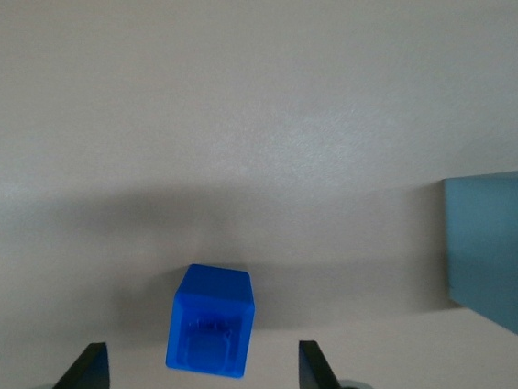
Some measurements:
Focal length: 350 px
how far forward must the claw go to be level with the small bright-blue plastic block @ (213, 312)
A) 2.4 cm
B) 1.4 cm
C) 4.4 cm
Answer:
C) 4.4 cm
